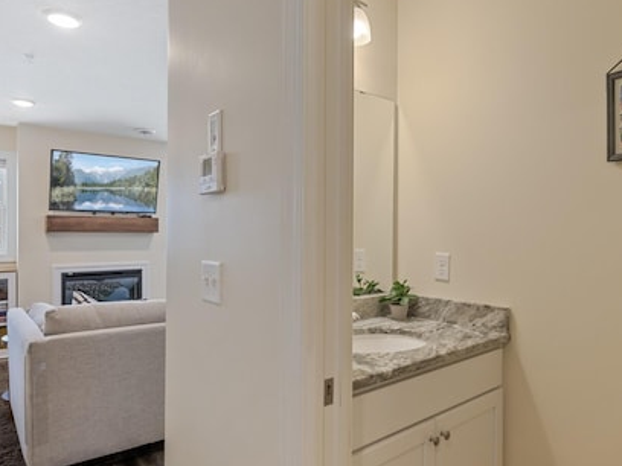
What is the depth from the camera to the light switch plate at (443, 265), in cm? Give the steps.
Edges: (443, 252), (442, 282)
True size across the line of sight: about 13.7 cm
Apparent size = sqrt((443 - 442)^2 + (282 - 252)^2) = 30 px
Focal length: about 450 px
Depth = focal length * true size / apparent size = 450 * 13.7 / 30 = 205.5 cm
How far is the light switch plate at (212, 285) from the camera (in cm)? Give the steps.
Edges: (211, 260), (211, 303)
True size across the line of sight: about 11.9 cm
Apparent size = 303 - 260 = 43 px
Depth = focal length * true size / apparent size = 450 * 11.9 / 43 = 124.5 cm
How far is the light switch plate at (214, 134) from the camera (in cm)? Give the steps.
Edges: (215, 110), (214, 153)
True size across the line of sight: about 12.0 cm
Apparent size = sqrt((215 - 214)^2 + (153 - 110)^2) = 43 px
Depth = focal length * true size / apparent size = 450 * 12.0 / 43 = 125.6 cm
